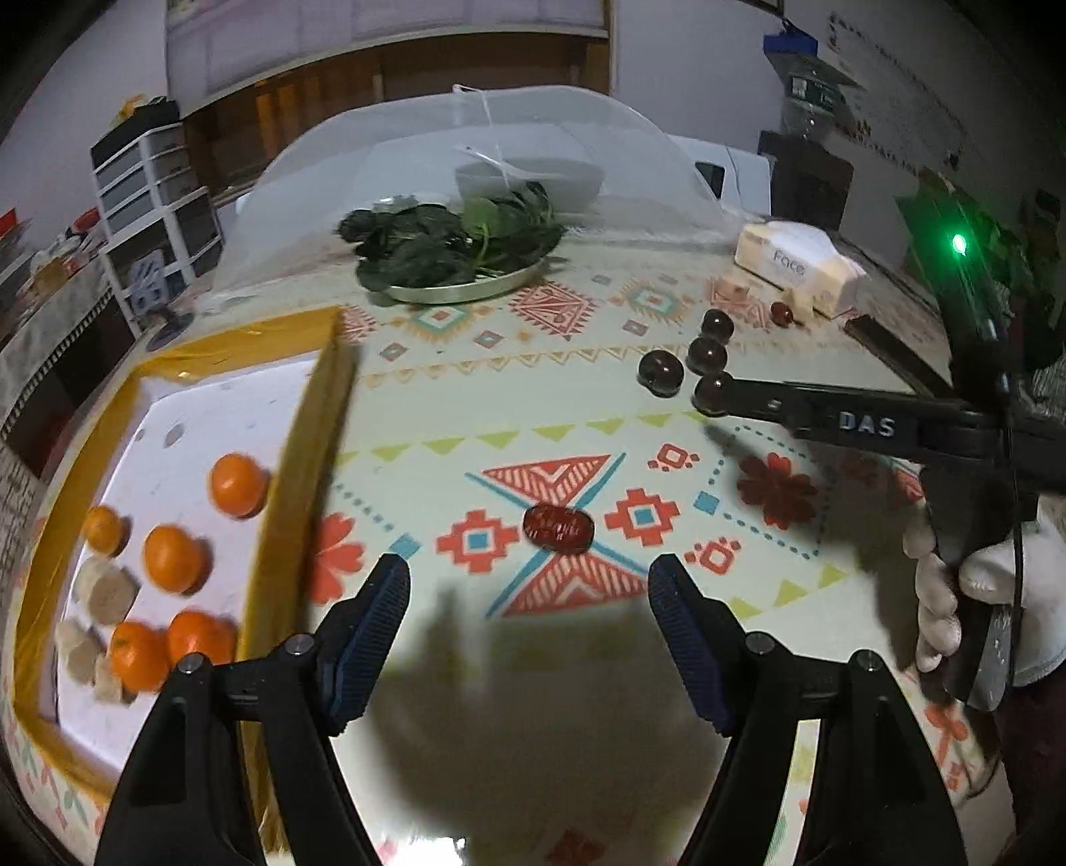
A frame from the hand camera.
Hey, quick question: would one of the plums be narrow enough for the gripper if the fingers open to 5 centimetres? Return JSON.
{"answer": true}
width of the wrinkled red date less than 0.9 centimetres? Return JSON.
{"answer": false}
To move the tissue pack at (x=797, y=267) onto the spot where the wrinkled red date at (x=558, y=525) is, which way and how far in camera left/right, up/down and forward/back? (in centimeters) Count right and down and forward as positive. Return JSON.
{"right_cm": -27.4, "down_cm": 22.8, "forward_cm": -16.7}
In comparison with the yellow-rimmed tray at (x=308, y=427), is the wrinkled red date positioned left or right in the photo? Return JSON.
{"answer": "right"}
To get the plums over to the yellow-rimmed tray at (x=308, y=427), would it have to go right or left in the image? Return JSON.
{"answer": "left"}
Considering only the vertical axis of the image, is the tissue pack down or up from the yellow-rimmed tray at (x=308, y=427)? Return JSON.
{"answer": "up"}
